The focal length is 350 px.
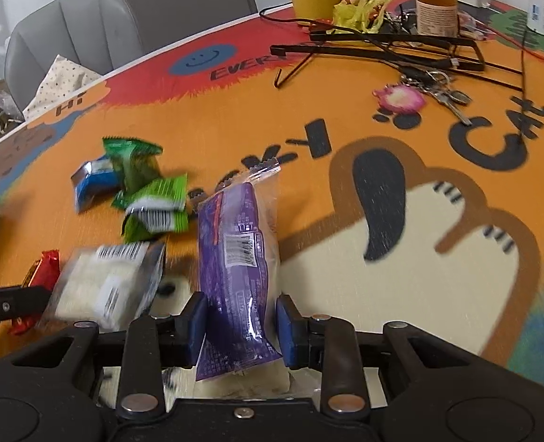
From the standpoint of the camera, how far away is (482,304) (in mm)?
160

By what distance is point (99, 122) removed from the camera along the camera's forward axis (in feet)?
1.279

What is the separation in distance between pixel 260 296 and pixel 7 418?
9.8 cm

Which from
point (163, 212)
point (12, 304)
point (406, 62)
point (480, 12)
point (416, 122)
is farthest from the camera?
point (480, 12)

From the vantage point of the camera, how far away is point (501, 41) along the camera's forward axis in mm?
349

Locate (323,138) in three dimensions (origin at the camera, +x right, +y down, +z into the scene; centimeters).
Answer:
(4.1, -6.4, 27.3)

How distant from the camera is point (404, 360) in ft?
0.246

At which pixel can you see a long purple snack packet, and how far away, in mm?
[234, 264], 137 mm

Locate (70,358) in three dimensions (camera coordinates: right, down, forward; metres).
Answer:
(-0.046, 0.032, 0.067)

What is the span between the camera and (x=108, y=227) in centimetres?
25.6

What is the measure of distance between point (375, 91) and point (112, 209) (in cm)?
25.3

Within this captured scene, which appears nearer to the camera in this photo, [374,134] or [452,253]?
[452,253]

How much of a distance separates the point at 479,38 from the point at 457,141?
0.240 metres

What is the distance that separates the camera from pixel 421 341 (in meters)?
0.084

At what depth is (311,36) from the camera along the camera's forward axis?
0.387 m

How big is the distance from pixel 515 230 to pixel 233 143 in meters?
0.226

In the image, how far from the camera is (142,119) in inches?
14.29

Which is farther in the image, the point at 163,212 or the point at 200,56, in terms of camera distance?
the point at 200,56
